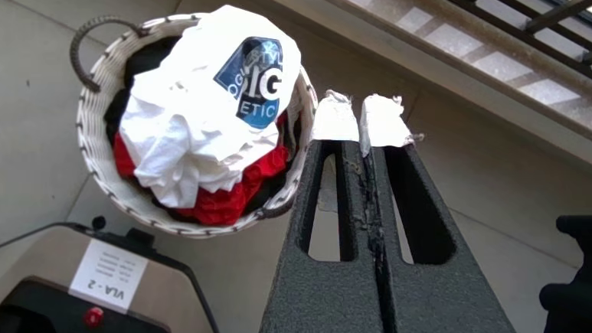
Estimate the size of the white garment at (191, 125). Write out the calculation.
Actual size ~ 31.0 cm
Edges: (137, 178), (284, 34)
Apparent size = sqrt((284 - 137)**2 + (178 - 34)**2) = 206 px
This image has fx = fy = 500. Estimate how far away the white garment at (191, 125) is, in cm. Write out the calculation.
Distance = focal length * actual size / apparent size = 500 * 31.0 / 206 = 75.2 cm
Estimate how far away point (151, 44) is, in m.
0.859
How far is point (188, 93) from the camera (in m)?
0.709
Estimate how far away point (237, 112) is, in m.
0.733
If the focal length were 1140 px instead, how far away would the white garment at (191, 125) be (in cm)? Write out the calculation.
Distance = focal length * actual size / apparent size = 1140 * 31.0 / 206 = 171.6 cm
